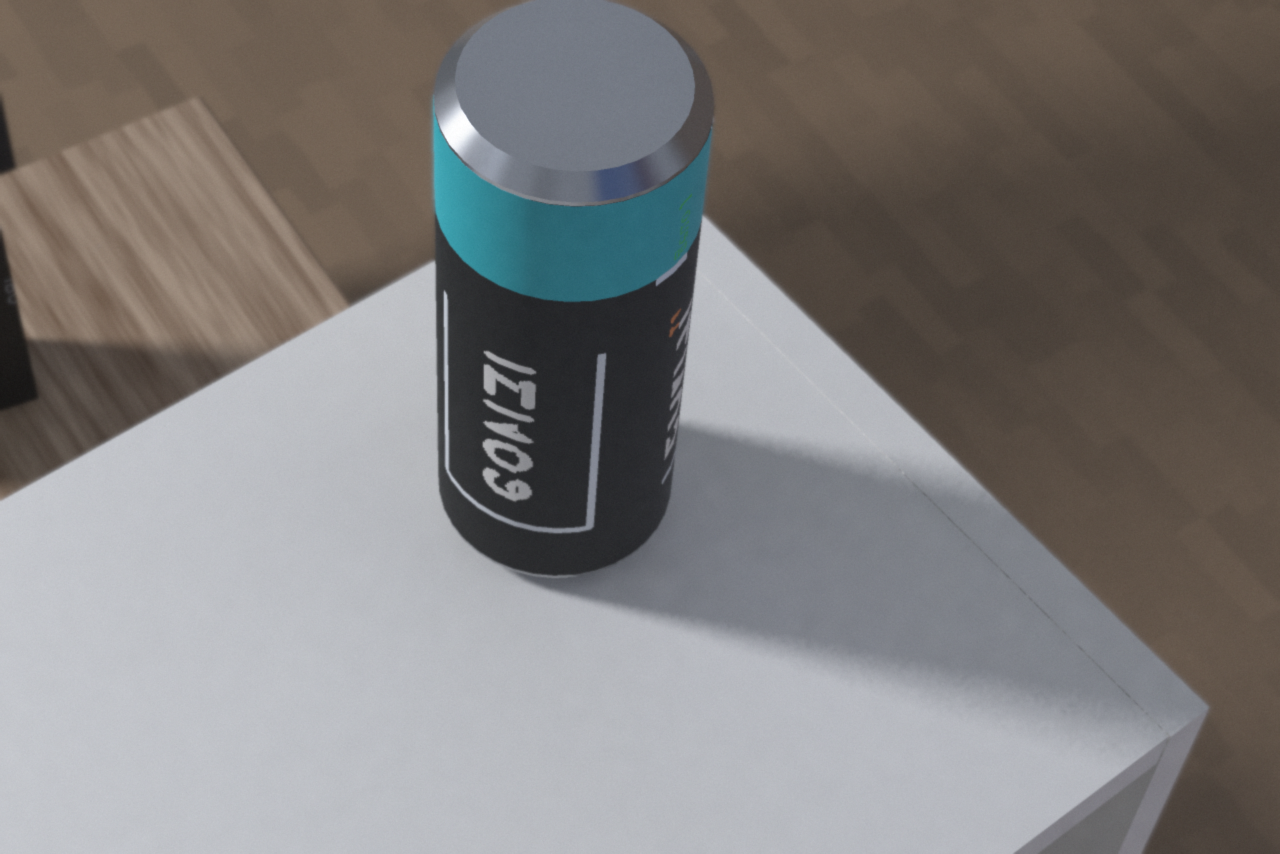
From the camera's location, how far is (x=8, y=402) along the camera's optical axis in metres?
1.059

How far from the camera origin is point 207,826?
53.3cm

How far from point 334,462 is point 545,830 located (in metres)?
0.105

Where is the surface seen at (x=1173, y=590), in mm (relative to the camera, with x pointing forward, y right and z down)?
(1779, 370, 113)

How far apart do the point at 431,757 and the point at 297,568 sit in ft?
0.186

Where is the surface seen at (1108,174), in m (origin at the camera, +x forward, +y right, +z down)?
(2.007, 0.367, -0.198)

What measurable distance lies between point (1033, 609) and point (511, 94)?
182mm

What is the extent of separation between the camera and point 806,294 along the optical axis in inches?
75.51

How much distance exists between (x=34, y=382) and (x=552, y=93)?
62.6 centimetres

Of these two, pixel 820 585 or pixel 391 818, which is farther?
pixel 820 585

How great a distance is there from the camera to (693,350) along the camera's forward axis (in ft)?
2.015

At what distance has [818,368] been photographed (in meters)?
0.612

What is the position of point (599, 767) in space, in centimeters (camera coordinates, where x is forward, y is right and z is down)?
(54.6, -0.9, 7.3)

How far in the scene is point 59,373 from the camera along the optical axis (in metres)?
1.078

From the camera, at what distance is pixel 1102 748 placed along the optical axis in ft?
1.823

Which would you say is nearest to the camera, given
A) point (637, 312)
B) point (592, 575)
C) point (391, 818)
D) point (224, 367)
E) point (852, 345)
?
point (637, 312)

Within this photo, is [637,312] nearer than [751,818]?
Yes

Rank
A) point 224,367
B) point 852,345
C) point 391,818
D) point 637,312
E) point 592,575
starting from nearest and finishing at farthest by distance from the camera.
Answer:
1. point 637,312
2. point 391,818
3. point 592,575
4. point 224,367
5. point 852,345

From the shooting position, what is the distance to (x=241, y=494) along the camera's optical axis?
1.910 feet

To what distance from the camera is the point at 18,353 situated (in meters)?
1.038

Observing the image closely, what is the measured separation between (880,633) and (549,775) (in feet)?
0.269

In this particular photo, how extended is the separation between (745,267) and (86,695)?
0.629 ft
